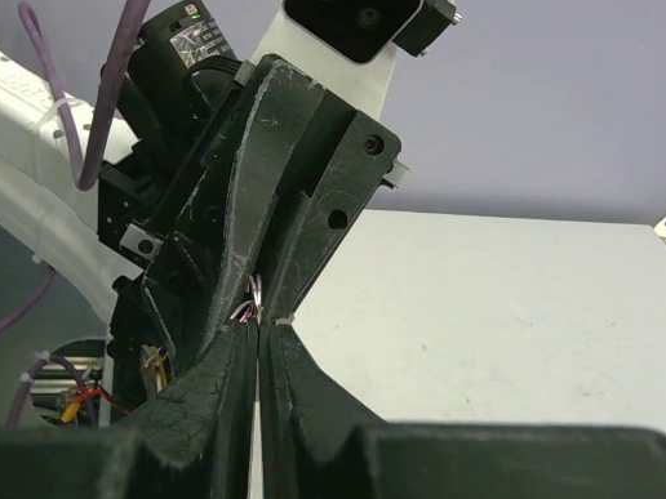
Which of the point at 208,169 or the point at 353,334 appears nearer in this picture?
the point at 208,169

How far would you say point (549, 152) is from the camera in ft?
2.611

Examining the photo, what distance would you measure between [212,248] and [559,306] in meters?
0.624

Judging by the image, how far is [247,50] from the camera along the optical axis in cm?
59.3

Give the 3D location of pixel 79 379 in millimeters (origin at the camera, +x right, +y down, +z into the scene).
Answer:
(-224, 115, 470)

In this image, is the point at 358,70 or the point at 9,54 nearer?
the point at 358,70

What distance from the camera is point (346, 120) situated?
21.2cm

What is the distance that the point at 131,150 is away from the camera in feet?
1.082

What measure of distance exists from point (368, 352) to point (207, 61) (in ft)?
1.289

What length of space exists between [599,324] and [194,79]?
627mm

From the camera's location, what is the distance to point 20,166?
0.360 meters

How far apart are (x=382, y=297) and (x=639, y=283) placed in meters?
0.388

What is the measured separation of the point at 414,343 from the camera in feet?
2.040

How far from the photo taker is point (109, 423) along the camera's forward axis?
0.455 m

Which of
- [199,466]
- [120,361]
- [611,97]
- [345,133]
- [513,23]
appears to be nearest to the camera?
[199,466]

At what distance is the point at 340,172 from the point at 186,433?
14.1 cm

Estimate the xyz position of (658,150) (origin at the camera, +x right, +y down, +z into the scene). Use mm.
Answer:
(449, -137, 833)

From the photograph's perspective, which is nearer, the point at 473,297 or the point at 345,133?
the point at 345,133

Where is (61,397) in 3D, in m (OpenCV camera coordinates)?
(-0.234, 0.128, 0.456)

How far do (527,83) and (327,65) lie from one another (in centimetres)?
55.0

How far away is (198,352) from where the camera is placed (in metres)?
0.168

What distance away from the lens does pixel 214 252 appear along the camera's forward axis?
0.201 metres

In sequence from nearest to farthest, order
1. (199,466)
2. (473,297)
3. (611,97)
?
(199,466) < (473,297) < (611,97)
